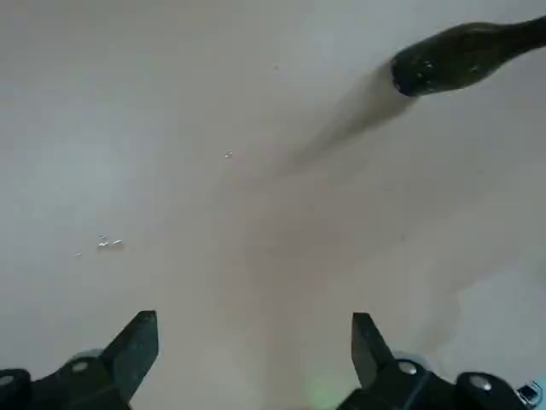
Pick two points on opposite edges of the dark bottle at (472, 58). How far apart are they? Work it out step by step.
Actual size ≈ 8.2 cm
Edges: (461, 24), (480, 80)
Size in pixels = sqrt((480 - 461)^2 + (80 - 24)^2) = 59 px
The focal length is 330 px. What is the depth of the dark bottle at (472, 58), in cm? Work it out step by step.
Distance from the camera = focal length * actual size / size in pixels = 330 * 8.2 / 59 = 45.9 cm
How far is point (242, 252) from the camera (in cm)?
60.2
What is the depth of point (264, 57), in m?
0.537
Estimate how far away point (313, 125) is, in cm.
57.4
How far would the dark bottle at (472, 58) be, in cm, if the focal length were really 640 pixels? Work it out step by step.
Distance from the camera = focal length * actual size / size in pixels = 640 * 8.2 / 59 = 88.9 cm
